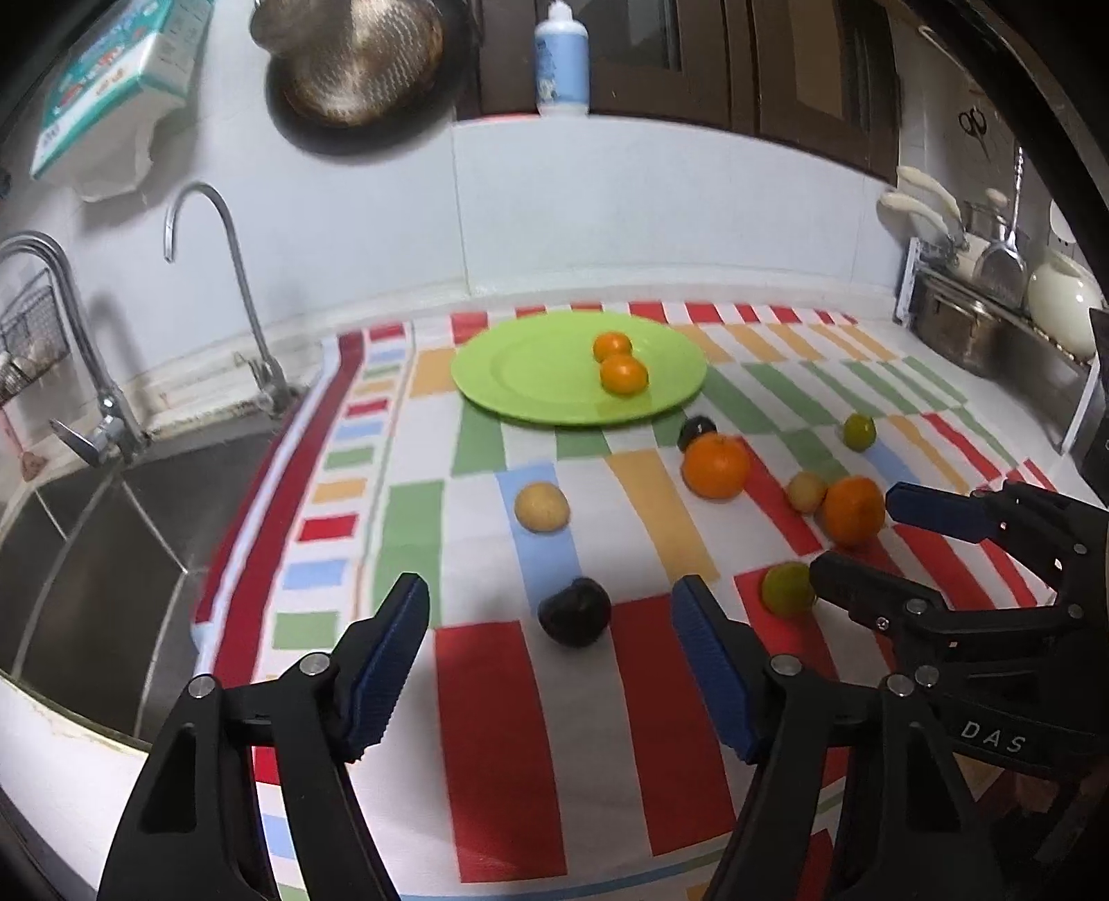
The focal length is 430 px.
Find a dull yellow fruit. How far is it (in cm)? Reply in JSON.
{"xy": [806, 489], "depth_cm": 21.4}
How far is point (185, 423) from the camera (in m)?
0.391
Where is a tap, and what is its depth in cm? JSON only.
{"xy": [275, 398], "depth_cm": 36.3}
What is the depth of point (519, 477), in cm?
26.3
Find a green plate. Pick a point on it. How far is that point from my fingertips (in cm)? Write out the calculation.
Where the fingertips would meet: pixel (548, 582), depth ~ 13.1 cm
Green plate: pixel (533, 367), depth ~ 36.9 cm
Forward = object depth - fingertip depth = 36.9 - 13.1 = 23.8 cm
Right of the fingertips ~ -1.4 cm
Down from the fingertips ~ -12.6 cm
Total distance = sqrt(forward**2 + right**2 + down**2) = sqrt(23.8**2 + (-1.4)**2 + (-12.6)**2) = 27.0 cm
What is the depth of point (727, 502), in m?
0.236
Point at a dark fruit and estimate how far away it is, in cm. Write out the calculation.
Location: (575, 614)
Edges: (548, 634), (607, 595)
Apparent size = sqrt((607 - 548)**2 + (634 - 595)**2) = 71 px
Real size ~ 2.9 cm
Depth = focal length * real size / apparent size = 430 * 2.9 / 71 = 17.6 cm
